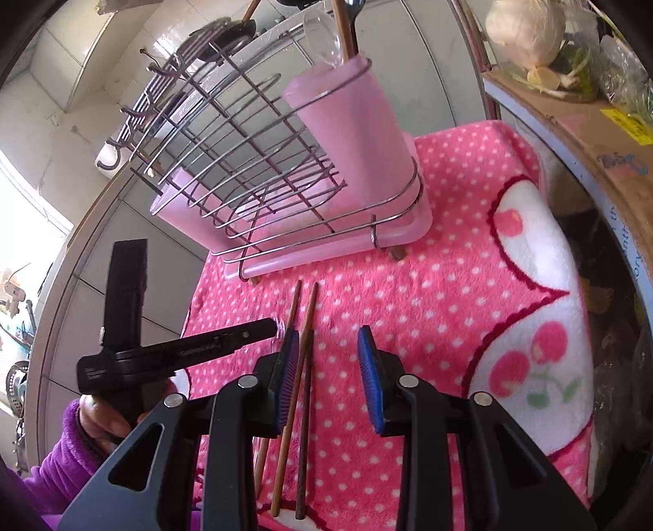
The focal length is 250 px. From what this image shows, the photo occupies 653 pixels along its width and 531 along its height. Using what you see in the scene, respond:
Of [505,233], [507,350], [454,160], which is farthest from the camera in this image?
[454,160]

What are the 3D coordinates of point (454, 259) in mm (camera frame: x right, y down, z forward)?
(108, -8, 196)

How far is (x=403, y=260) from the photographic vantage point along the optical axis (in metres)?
0.225

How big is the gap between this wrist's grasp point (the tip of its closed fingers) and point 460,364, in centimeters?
10.1

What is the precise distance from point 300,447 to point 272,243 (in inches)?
8.33

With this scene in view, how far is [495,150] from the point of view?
20.6cm

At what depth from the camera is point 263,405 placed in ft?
0.225

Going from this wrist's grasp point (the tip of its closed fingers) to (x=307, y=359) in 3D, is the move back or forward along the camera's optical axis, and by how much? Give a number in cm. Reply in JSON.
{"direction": "forward", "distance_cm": 9.0}

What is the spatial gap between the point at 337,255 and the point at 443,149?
18.4cm

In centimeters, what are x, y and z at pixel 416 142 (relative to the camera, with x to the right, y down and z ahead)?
(11.5, -16.4, 28.1)

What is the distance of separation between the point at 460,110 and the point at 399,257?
2.987ft

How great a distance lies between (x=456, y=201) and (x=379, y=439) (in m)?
0.224

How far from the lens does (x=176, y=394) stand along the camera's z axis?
65 mm

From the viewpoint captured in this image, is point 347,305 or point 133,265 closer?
point 133,265

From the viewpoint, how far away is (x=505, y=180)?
188 millimetres

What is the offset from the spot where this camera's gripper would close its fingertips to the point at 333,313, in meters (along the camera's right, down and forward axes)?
(0.004, 0.006, 0.107)

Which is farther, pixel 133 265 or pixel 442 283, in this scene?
pixel 442 283

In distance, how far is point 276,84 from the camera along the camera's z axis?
720 mm

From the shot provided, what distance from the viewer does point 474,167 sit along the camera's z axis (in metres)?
0.220

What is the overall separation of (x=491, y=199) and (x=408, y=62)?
774 mm

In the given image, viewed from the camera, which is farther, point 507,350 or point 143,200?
point 143,200

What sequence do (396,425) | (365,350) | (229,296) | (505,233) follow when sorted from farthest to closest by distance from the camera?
(229,296) > (505,233) > (365,350) > (396,425)

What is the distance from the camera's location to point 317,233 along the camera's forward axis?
245 millimetres

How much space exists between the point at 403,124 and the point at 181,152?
99.6cm

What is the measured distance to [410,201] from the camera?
0.625ft

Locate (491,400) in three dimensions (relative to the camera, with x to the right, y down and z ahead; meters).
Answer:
(0.057, 0.046, 0.065)

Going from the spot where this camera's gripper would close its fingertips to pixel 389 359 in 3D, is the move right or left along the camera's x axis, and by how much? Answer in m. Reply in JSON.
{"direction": "right", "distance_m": 0.024}
